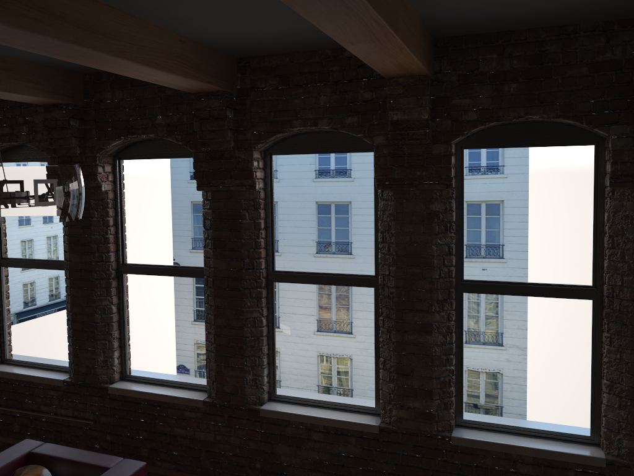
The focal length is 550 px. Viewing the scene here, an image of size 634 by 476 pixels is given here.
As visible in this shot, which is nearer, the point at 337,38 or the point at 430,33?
the point at 337,38

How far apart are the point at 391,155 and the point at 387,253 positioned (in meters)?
0.70

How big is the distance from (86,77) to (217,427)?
3.10 meters

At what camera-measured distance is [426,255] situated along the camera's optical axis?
3774 mm

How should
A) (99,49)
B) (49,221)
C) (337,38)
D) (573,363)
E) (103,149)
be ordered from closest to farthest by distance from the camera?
(49,221) → (337,38) → (99,49) → (573,363) → (103,149)

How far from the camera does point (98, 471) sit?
3.62 metres

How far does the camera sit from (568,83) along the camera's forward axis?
133 inches

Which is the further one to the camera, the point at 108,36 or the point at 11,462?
the point at 11,462

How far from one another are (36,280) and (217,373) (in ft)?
7.08

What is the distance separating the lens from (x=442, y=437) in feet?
12.6

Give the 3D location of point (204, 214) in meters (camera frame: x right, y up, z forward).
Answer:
(-0.91, -0.02, 4.43)

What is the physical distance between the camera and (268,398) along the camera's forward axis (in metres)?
4.43

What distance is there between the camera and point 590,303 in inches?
142

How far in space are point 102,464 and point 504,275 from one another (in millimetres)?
2998

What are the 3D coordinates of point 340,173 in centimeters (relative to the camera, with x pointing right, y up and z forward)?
(18, 29, 416)

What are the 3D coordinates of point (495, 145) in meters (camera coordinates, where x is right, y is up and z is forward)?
(1.22, 0.46, 3.75)

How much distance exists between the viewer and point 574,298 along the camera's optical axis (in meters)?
3.62

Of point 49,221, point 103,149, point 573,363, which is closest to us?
point 49,221

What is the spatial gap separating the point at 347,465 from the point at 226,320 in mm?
1419

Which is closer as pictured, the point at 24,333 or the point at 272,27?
the point at 272,27

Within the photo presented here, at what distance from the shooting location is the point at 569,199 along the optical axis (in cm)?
362

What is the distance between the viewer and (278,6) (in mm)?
2918

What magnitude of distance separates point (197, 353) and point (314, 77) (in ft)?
8.19
